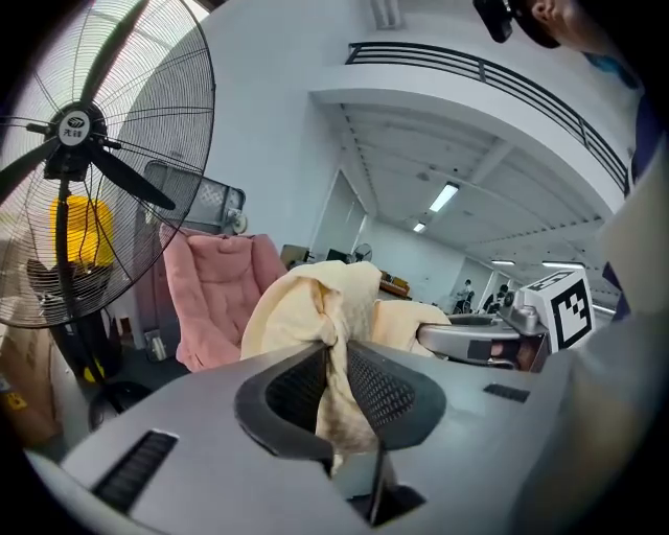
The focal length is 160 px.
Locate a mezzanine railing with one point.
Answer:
(503, 76)

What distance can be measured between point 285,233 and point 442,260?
509.0 cm

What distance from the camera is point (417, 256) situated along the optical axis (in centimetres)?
495.3

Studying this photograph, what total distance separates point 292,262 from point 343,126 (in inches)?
85.14

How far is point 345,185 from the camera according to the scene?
3.366m

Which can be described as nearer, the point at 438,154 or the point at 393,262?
the point at 438,154

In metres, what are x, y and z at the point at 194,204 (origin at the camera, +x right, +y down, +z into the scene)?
(-0.828, -0.370, 0.714)

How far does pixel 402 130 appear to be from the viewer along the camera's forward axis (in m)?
1.620

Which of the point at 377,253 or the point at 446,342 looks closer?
the point at 446,342

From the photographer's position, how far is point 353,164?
274.0cm

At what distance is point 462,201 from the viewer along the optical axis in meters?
2.624

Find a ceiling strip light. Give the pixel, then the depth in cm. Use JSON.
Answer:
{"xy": [445, 196], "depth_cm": 223.2}

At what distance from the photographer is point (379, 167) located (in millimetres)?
2881

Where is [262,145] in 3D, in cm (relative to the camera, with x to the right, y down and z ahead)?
(-63.5, -106.5, 111.4)

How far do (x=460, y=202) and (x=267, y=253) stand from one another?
148.95 inches

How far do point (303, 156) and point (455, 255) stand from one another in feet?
17.732

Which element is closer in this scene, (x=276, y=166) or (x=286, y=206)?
(x=276, y=166)

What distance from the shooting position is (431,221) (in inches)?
179.01

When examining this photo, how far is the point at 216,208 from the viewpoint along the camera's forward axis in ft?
2.817
